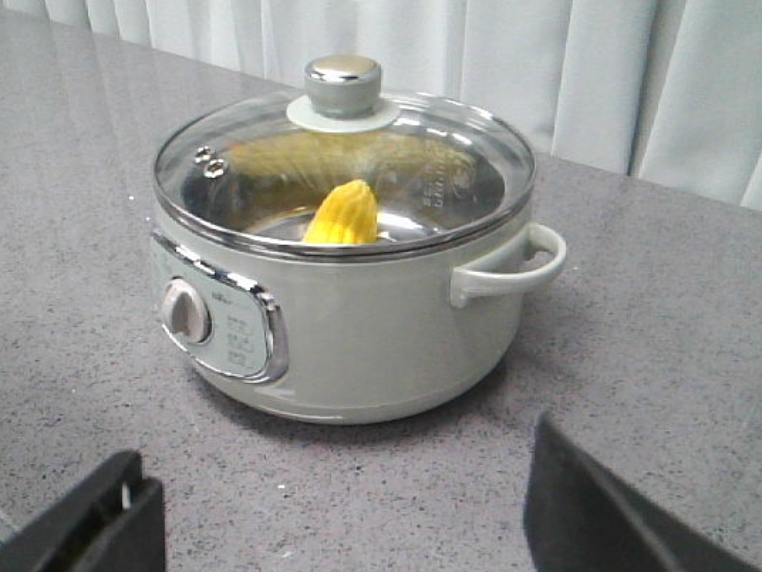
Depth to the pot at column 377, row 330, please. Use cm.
Roughly 37.4 centimeters.
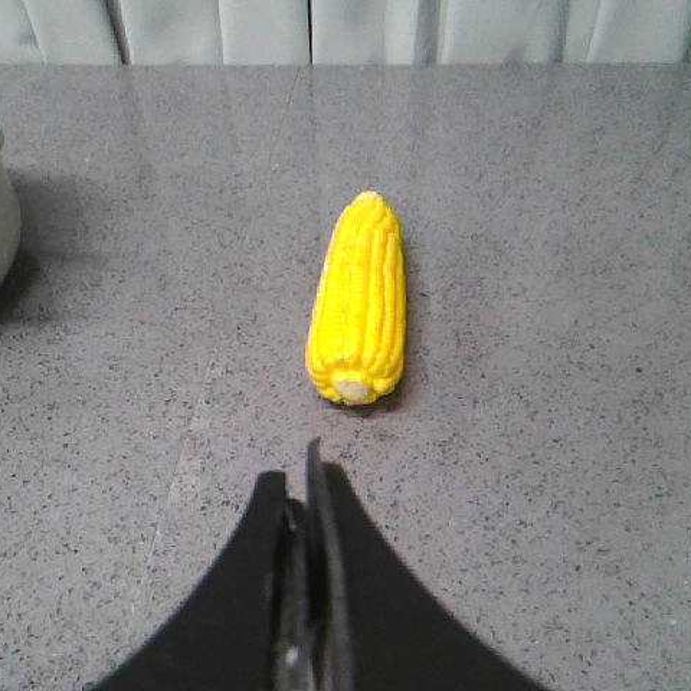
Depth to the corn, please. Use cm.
Roughly 35.2 centimeters.
